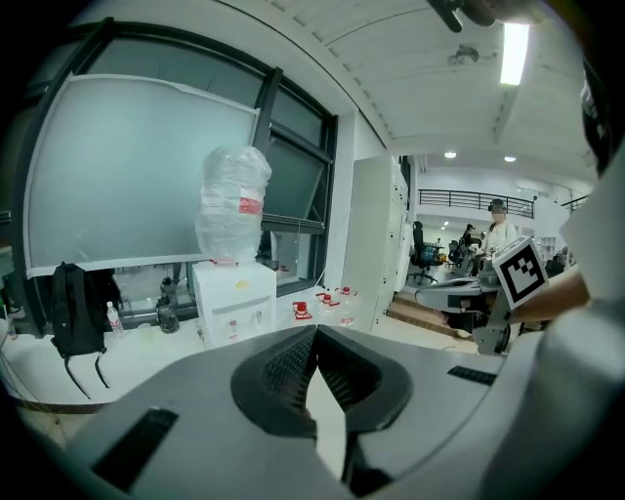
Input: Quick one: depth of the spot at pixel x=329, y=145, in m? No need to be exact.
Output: 1.62 m.
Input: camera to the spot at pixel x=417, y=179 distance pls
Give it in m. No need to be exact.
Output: I'd say 5.74 m.
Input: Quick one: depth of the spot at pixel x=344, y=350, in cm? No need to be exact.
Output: Maybe 7 cm.
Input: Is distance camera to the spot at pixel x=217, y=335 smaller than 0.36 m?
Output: No
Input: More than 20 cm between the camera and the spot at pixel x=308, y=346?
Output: No
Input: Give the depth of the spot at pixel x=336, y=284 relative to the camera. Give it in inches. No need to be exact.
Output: About 65 in.
